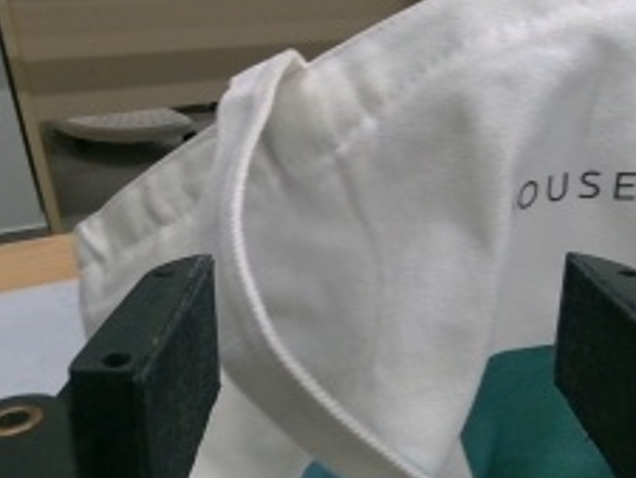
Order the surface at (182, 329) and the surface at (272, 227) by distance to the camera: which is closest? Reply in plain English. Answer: Between the surface at (182, 329) and the surface at (272, 227), the one that comes first in depth is the surface at (182, 329).
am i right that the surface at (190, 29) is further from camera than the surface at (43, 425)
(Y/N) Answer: Y
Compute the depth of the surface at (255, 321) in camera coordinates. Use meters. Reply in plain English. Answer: The z-distance from the camera to the surface at (255, 321) is 0.132 m.
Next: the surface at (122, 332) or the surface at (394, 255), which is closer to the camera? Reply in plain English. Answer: Comparing how far the surface at (122, 332) and the surface at (394, 255) are from the camera, the nearer is the surface at (122, 332).
